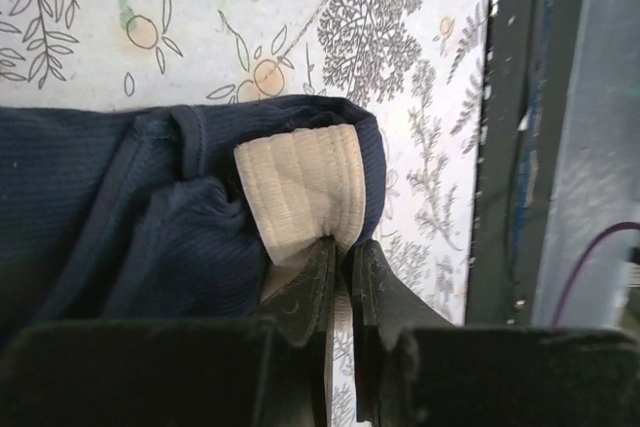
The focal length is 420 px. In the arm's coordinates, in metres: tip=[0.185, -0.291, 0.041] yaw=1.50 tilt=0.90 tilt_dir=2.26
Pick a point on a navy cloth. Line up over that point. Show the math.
Navy cloth: pixel (98, 222)
Spot straight below the gripper: (300, 226)
Gap right in the image ~ -0.072 m
Gap up in the image ~ 0.023 m
Image right, in the arm's axes = (cos(yaw), sin(yaw)) = (cos(1.50), sin(1.50)) = (0.071, 0.997)
Image up, in the arm's axes = (-sin(yaw), cos(yaw)) = (-0.997, 0.071)
Move = gap right * image right + gap up * image up = -0.072 * (0.071, 0.997) + 0.023 * (-0.997, 0.071) = (-0.028, -0.070) m
Target = tip + move = (0.185, -0.291) + (-0.028, -0.070) = (0.157, -0.361) m
Length of the move = sqrt((-0.028)**2 + (-0.070)**2) = 0.075 m
Lined up already (within 0.02 m)? 0.075 >= 0.02, so no
